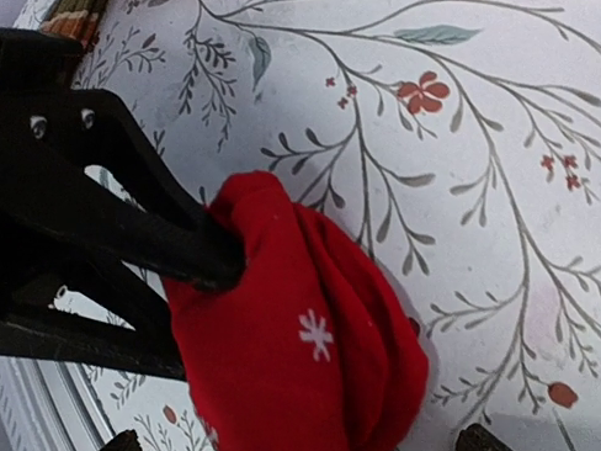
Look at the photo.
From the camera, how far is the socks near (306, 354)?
0.088 m

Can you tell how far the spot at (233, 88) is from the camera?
0.163 m

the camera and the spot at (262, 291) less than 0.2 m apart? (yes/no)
Yes

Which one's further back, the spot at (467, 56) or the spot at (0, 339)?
The spot at (467, 56)

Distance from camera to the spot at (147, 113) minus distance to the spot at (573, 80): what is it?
0.098 m

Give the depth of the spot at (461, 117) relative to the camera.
0.111 m

